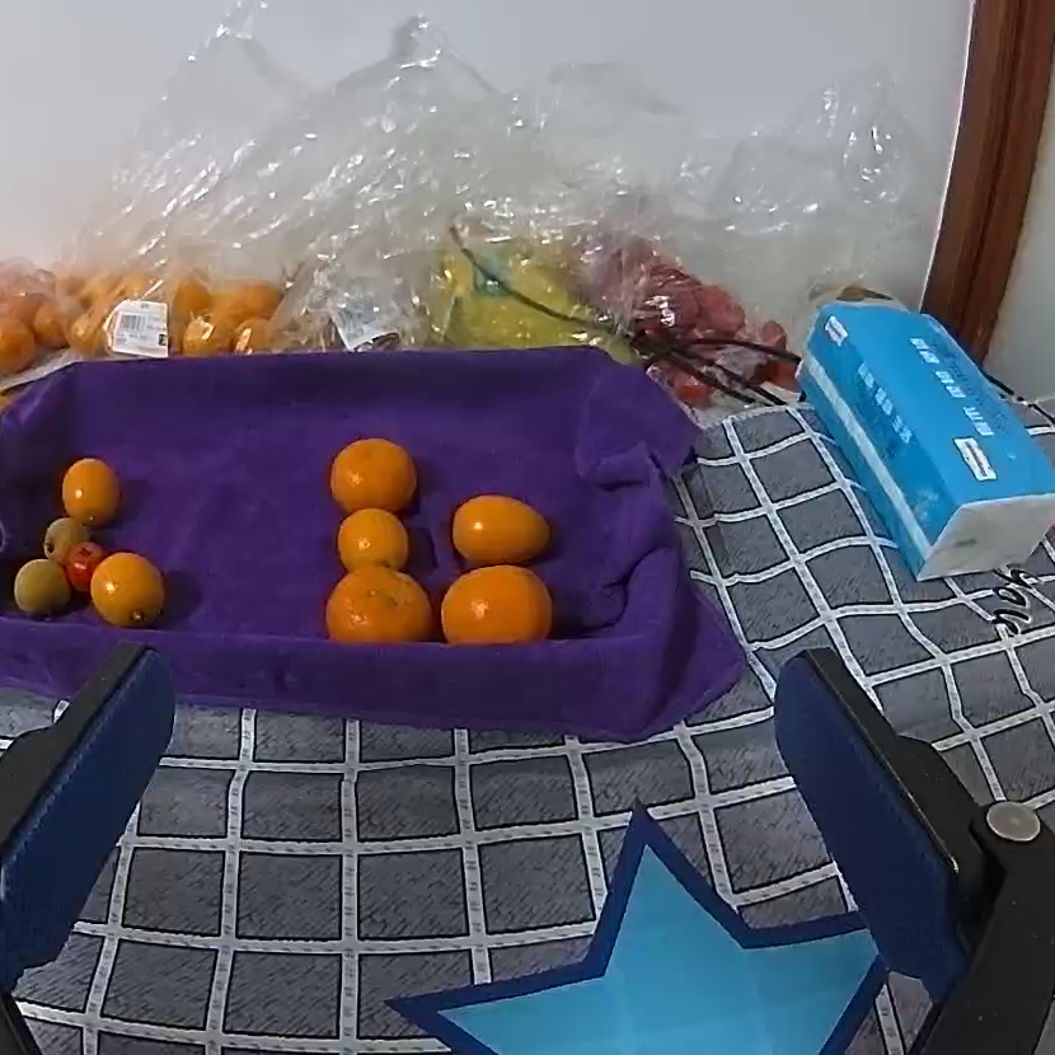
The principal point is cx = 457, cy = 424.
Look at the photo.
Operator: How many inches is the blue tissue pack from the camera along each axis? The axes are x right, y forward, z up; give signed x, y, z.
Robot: 8.6, 12.0, -0.8
